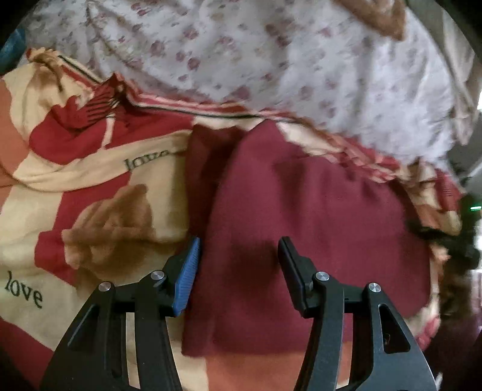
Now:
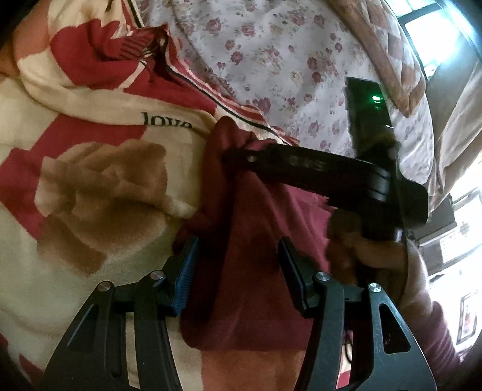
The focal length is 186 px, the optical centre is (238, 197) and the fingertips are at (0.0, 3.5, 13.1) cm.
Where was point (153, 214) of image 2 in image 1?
[145, 247]
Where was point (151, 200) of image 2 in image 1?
[139, 237]
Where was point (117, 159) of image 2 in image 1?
[112, 210]
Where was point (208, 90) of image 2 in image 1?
[182, 107]
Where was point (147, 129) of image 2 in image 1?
[132, 173]
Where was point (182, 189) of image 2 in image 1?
[168, 216]
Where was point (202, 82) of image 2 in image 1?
[174, 102]
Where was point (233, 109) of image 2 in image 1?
[213, 111]
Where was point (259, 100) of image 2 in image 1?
[235, 92]
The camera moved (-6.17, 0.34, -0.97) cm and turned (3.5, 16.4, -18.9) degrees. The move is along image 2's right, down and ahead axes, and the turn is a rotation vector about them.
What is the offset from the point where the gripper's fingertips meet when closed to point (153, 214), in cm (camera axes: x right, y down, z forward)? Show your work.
Same point in image 1: (145, 247)
Lens distortion: too large to triangulate
Estimated depth ≈ 11.1 cm
Right of the camera ≈ -5.5 cm
Down from the camera ≈ 1.1 cm
Offset = (right, down, depth) − fingertips = (-5.5, 1.1, 11.1) − (0.0, 3.5, 13.1) = (-5.5, -2.4, -2.0) cm
If I closed now, would that point be between the fingertips? no
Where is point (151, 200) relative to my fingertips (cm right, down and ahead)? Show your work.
Same point in image 1: (139, 237)
Lens distortion: too large to triangulate
Estimated depth ≈ 11.1 cm
Right of the camera ≈ -5.6 cm
Down from the camera ≈ 0.2 cm
Offset = (right, down, depth) − fingertips = (-5.6, 0.2, 11.1) − (0.0, 3.5, 13.1) = (-5.6, -3.3, -2.0) cm
If I closed now, would that point be between the fingertips? no
